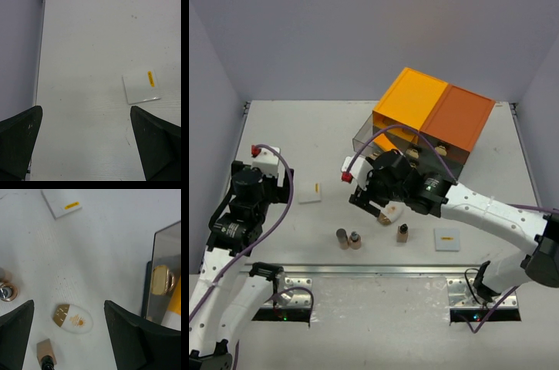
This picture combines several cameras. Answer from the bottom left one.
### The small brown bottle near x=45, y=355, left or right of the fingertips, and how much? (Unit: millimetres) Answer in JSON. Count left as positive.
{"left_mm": 45}

